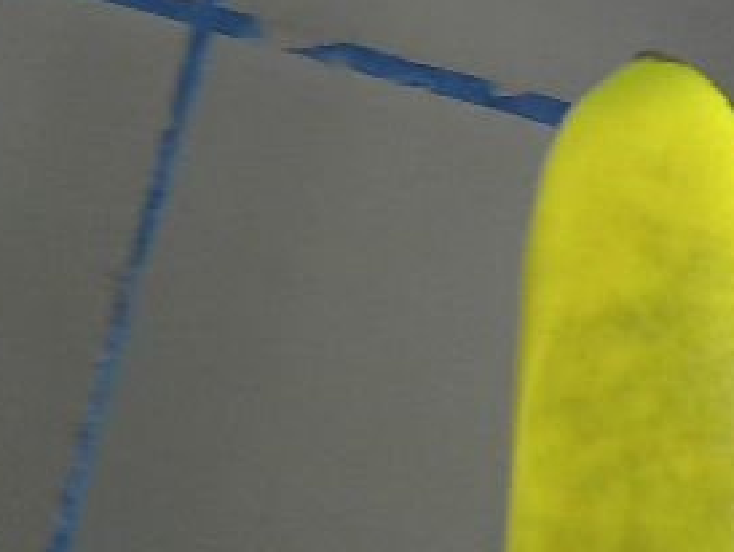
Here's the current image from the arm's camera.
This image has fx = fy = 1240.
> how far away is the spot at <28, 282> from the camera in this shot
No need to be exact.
Roughly 54 cm.
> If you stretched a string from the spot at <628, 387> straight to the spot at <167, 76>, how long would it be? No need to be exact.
About 41 cm, straight-line.
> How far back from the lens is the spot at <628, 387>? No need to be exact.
It's roughly 13 cm from the lens.
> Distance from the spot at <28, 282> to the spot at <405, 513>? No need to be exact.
Looks like 19 cm.
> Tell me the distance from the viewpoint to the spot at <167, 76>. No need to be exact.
The spot at <167, 76> sits about 52 cm away.
